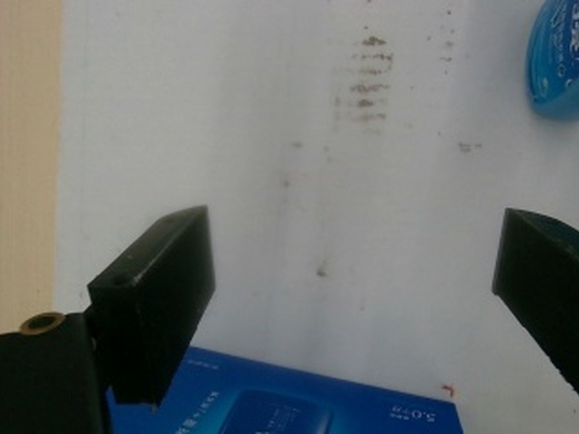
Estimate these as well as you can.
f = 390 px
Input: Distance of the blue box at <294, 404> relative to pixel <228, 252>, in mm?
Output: 128 mm.
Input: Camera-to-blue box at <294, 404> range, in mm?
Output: 274 mm.
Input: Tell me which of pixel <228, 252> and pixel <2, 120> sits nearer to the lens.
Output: Pixel <228, 252>.
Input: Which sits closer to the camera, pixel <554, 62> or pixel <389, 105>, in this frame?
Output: Pixel <554, 62>.
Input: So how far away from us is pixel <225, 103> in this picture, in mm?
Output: 318 mm.
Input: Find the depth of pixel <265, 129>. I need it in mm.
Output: 313 mm.
